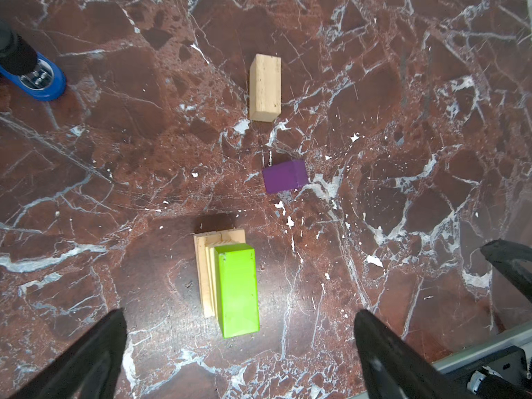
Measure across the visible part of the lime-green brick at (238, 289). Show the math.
Physical size ≈ 3.2 cm
Edge pixels: (216, 291), (256, 289)
Size in the image = √((256 - 216)² + (291 - 289)²) = 40 px
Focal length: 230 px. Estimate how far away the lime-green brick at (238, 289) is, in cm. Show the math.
Distance = focal length · physical size / size in the image = 230 · 3.2 / 40 = 18.4 cm
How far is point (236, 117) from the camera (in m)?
0.279
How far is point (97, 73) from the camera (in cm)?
24.4
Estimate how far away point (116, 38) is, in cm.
25.0
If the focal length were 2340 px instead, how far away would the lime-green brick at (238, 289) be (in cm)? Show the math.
Distance = focal length · physical size / size in the image = 2340 · 3.2 / 40 = 187.2 cm
